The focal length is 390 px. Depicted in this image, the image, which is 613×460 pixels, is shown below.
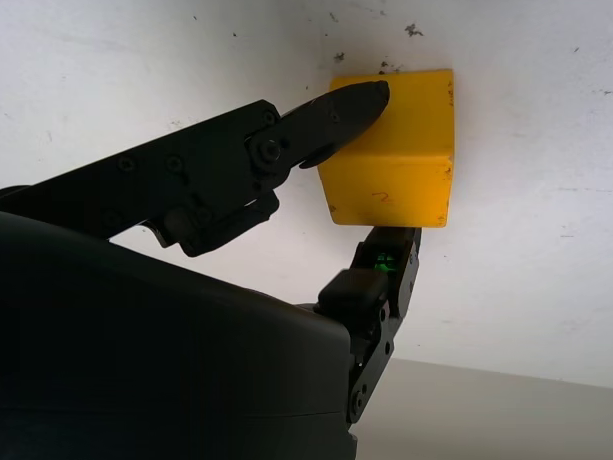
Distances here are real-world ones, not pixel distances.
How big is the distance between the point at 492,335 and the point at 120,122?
400 millimetres

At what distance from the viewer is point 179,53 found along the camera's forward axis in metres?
0.16

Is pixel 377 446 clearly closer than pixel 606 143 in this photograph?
No

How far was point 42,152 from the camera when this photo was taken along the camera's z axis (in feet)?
0.81

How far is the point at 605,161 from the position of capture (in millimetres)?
177

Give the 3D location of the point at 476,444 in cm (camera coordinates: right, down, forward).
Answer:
(23.2, 29.2, 52.6)

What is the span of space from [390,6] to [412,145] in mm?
51

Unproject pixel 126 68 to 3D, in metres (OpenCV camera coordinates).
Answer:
(-0.081, -0.072, 0.177)

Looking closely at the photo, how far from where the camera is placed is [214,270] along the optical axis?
0.37 m

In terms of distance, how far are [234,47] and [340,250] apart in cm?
17.4

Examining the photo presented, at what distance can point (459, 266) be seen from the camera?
28.9 centimetres

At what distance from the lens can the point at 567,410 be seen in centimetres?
54.2

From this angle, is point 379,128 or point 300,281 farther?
point 300,281

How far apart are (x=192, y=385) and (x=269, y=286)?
323 millimetres

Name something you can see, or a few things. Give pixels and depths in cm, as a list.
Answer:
- yellow block (393, 153): 12.4 cm

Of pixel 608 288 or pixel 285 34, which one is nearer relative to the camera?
pixel 285 34

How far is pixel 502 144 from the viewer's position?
180 millimetres

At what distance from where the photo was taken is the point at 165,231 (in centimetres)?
8.5
